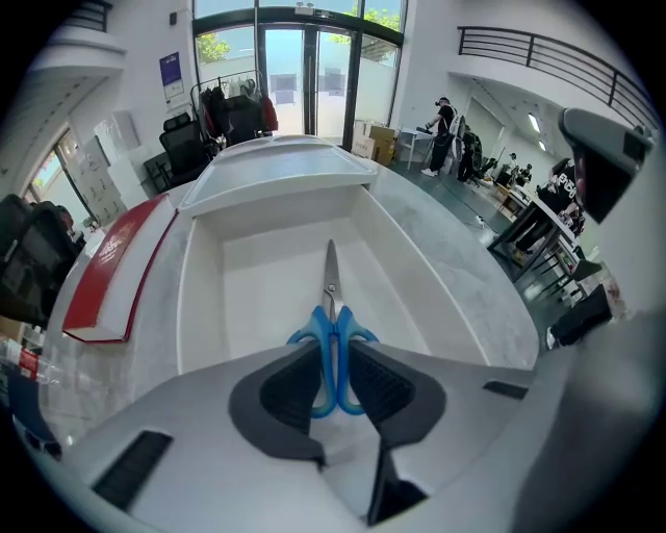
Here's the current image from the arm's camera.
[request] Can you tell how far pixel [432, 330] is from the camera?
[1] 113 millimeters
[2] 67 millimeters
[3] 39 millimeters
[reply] [1]
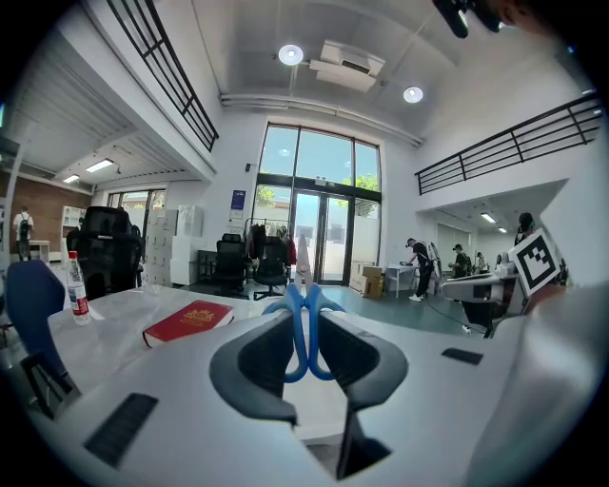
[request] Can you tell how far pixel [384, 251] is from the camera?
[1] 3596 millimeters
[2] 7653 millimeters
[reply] [1]
